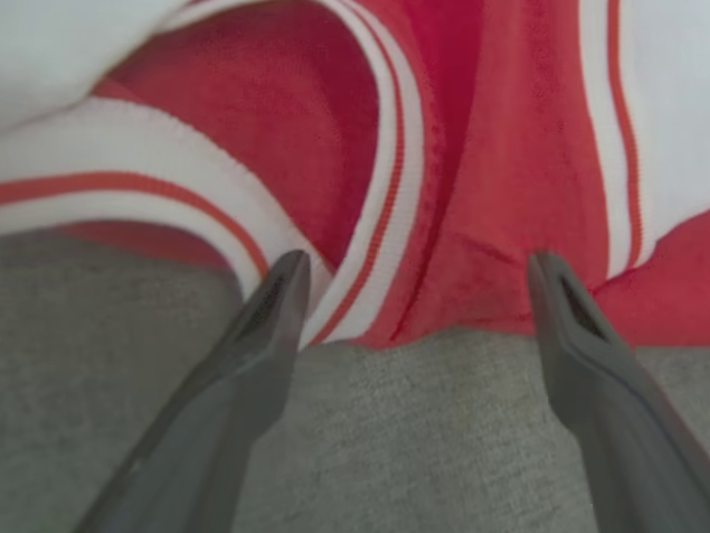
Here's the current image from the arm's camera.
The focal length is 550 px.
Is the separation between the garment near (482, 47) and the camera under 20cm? yep
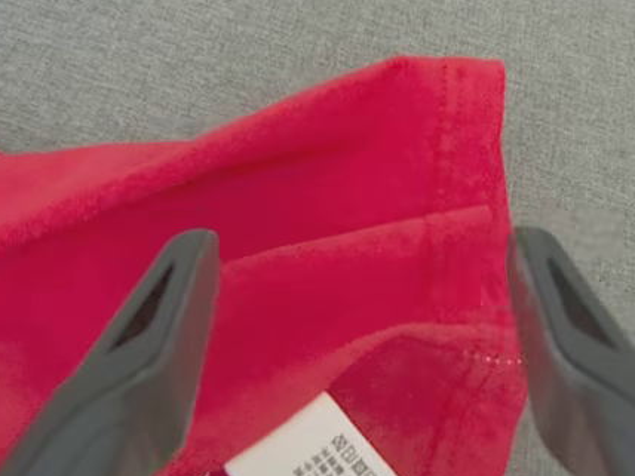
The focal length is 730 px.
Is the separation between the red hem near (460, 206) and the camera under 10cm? nope
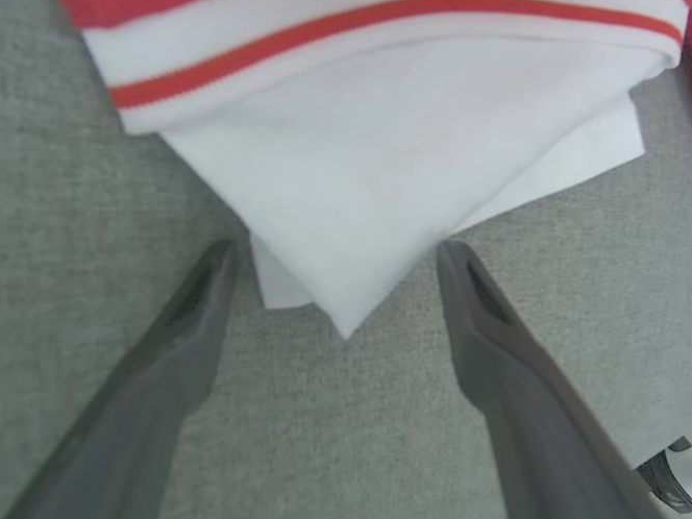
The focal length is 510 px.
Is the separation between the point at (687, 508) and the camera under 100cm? yep
